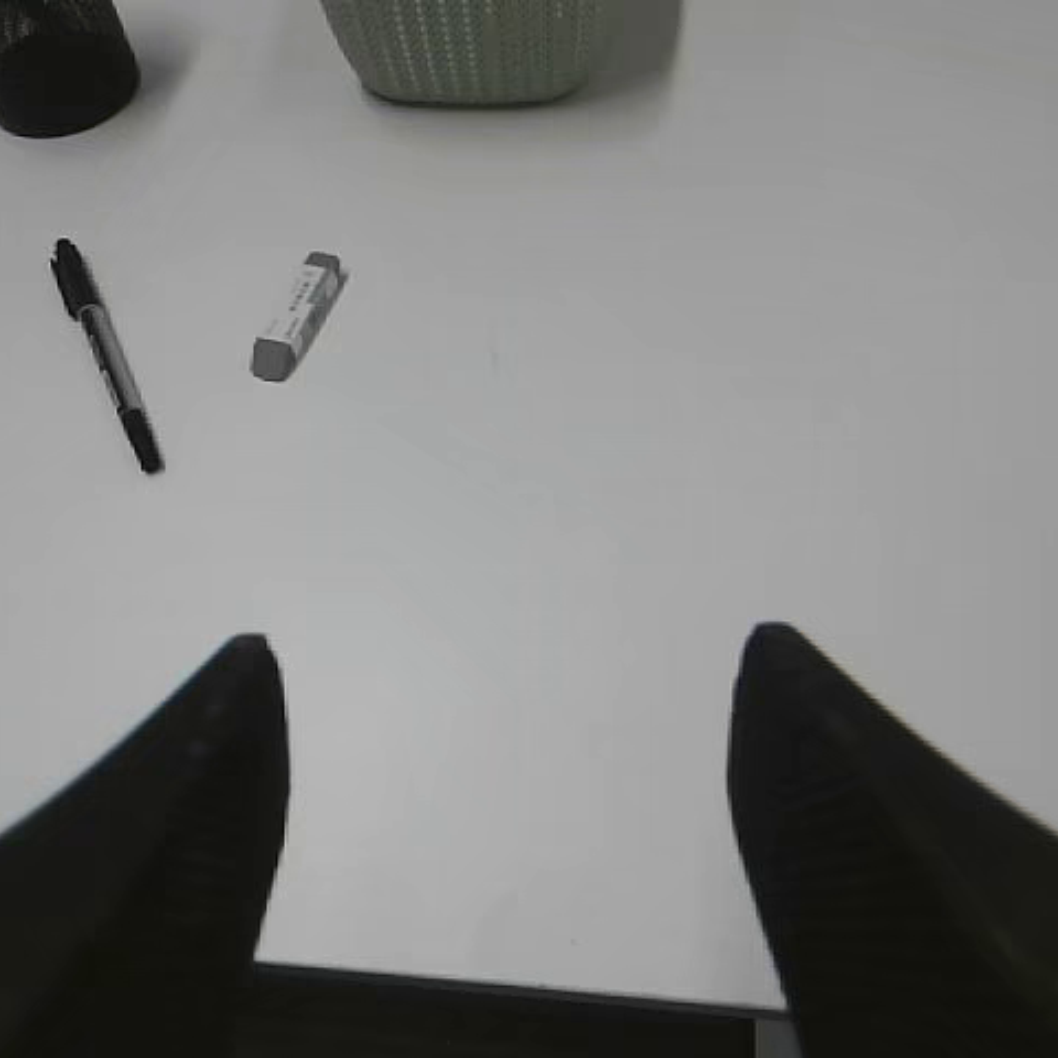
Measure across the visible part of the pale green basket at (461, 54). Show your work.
Actual span ≈ 12.2 cm
Edge pixels: (344, 52), (602, 52)
Span in pixels = 602 − 344 = 258 px
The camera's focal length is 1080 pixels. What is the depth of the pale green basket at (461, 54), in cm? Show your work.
Depth = focal length × actual span / span in pixels = 1080 × 12.2 / 258 = 51.1 cm
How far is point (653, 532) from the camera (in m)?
0.385
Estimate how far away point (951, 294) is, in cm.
43.9
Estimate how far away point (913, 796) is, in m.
0.084
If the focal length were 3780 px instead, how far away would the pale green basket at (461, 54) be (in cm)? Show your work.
Depth = focal length × actual span / span in pixels = 3780 × 12.2 / 258 = 178.7 cm
